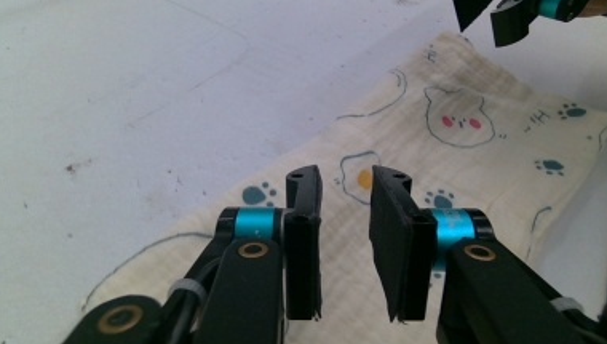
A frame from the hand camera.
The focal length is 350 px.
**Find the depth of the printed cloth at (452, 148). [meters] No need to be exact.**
That's 0.22 m.

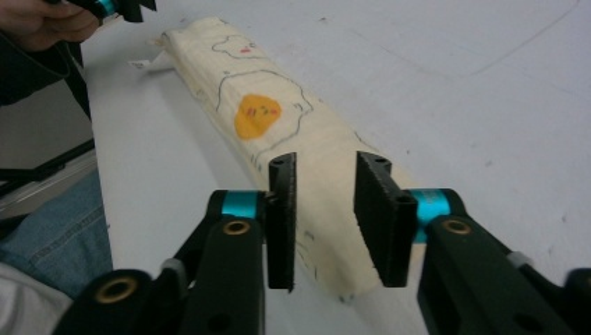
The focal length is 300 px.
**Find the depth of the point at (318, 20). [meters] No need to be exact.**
That's 0.32 m.

